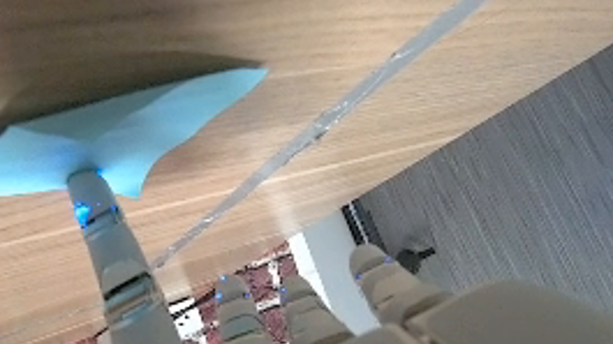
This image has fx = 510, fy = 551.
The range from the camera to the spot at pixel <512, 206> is 1633 mm.
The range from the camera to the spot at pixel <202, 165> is 221 mm.
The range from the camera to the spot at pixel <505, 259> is 1655 mm.
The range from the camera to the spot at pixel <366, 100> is 248 mm.
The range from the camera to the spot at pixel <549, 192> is 1568 mm.
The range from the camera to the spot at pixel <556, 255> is 1569 mm.
